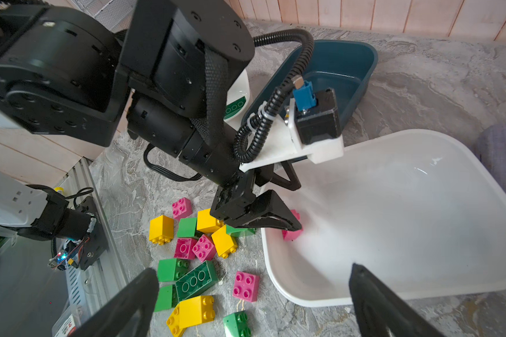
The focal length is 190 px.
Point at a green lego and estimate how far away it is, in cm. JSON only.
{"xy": [238, 331], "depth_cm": 24.8}
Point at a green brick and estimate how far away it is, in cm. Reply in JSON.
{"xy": [201, 278], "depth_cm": 31.1}
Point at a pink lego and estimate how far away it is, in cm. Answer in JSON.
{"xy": [245, 287], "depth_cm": 27.9}
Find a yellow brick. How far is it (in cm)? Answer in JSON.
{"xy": [197, 308], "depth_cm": 27.9}
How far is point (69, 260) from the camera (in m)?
0.461
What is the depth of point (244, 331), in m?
0.253
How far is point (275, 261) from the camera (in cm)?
24.7
